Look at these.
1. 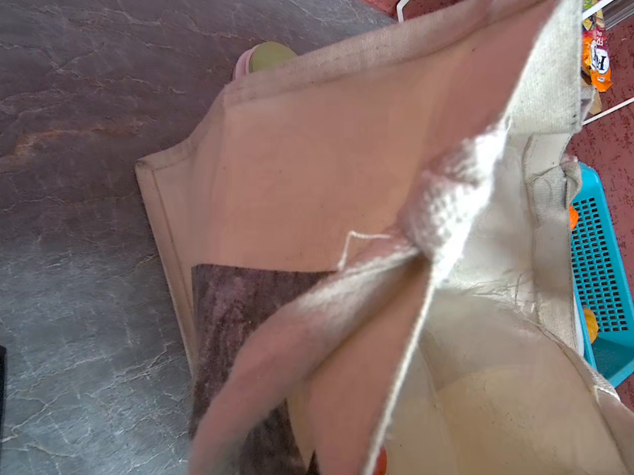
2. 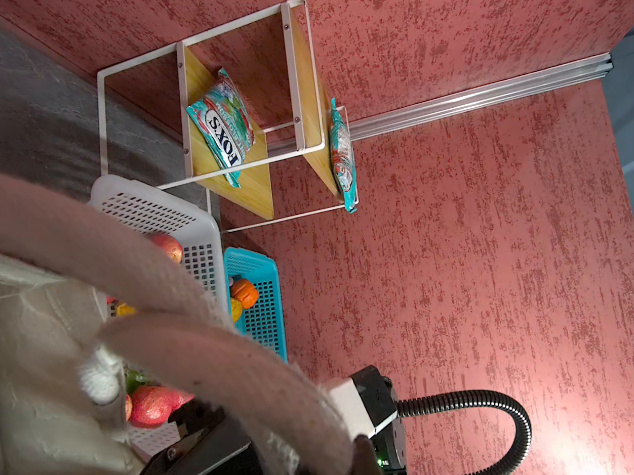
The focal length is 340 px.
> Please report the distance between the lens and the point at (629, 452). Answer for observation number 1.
approximately 0.179 meters
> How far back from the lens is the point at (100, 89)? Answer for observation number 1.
approximately 0.297 meters
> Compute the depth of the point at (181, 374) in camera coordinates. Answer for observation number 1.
approximately 0.272 meters
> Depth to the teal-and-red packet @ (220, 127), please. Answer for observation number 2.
approximately 0.556 meters
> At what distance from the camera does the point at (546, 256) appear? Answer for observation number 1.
approximately 0.236 meters
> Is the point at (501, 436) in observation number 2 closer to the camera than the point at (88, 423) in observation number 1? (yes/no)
no
